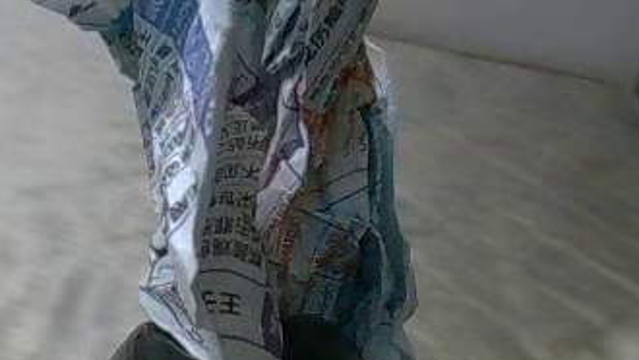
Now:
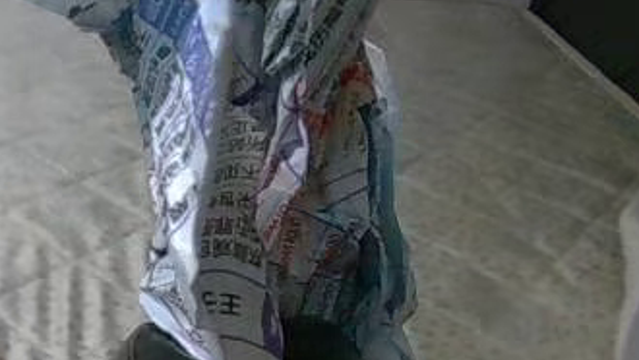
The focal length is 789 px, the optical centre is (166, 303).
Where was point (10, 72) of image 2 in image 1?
[31, 77]
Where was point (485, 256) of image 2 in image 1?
[458, 347]
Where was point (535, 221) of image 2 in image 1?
[537, 319]
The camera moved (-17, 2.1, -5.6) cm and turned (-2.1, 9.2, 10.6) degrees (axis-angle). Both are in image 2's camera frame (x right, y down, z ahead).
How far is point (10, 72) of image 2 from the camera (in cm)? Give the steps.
Match in image 1: (31, 77)
Lens distortion: small
Without the rotation = (31, 77) rotated by (2.1, -9.2, -10.6) degrees = (-151, 77)
Shift in x = -151 - 10 = -161 px
Pixels from centre = -151 - 166 = -317 px
Depth = (focal length * move right - pixels from centre * move ahead) / shift = (789 * (-17) - (-317) * (-5.6)) / (-161) = (-13413 - 1775.2) / (-161) = -15188.2 / (-161) = 94.3 cm
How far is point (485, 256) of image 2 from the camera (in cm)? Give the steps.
Match in image 1: (458, 347)
Lens distortion: small
Without the rotation = (458, 347) rotated by (2.1, -9.2, -10.6) degrees = (322, 276)
Shift in x = 322 - 485 = -163 px
Pixels from centre = 322 - 166 = 156 px
Depth = (focal length * move right - pixels from centre * move ahead) / shift = (789 * (-17) - 156 * (-5.6)) / (-163) = (-13413 - (-873.6)) / (-163) = -12539.4 / (-163) = 76.9 cm
